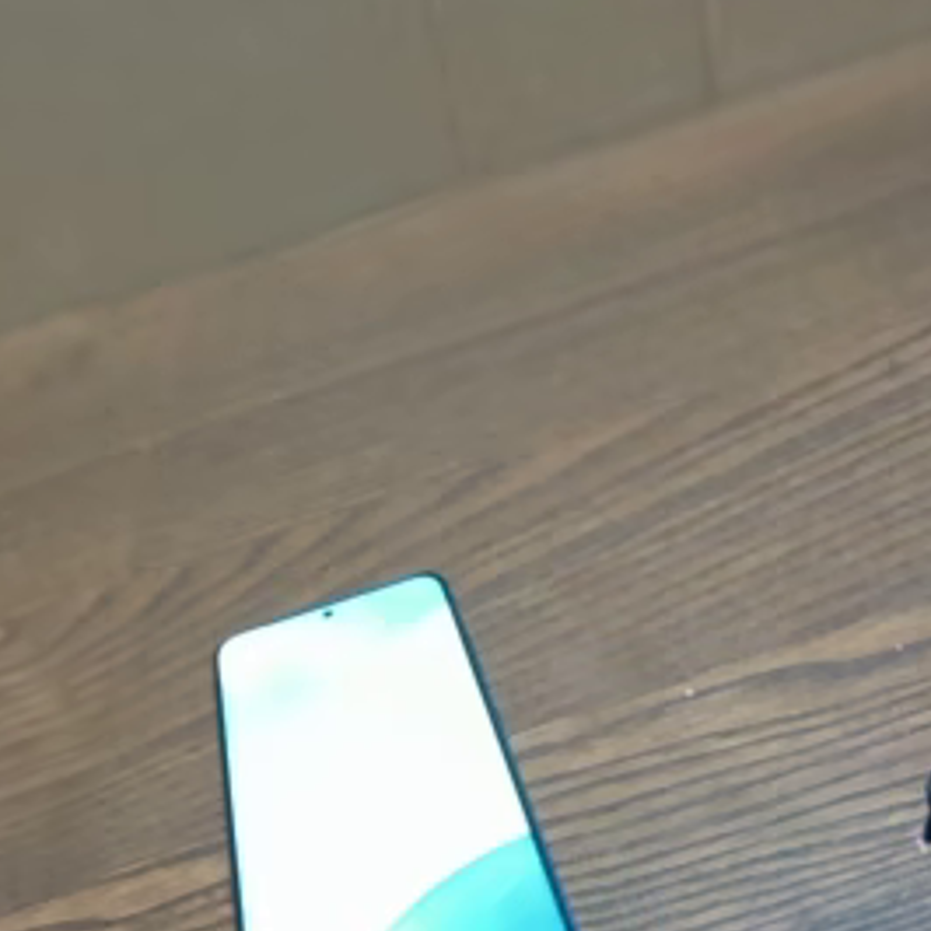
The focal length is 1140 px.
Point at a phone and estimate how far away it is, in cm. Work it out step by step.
Location: (393, 869)
Endpoints: (235, 865), (516, 776)
Apparent span = √((516 − 235)² + (865 − 776)²) = 295 px
Physical span ≈ 7.5 cm
Distance from the camera = focal length × physical span ÷ apparent span = 1140 × 7.5 ÷ 295 = 29.0 cm
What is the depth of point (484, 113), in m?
0.62
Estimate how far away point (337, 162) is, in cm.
61.5
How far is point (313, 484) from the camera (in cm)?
42.6
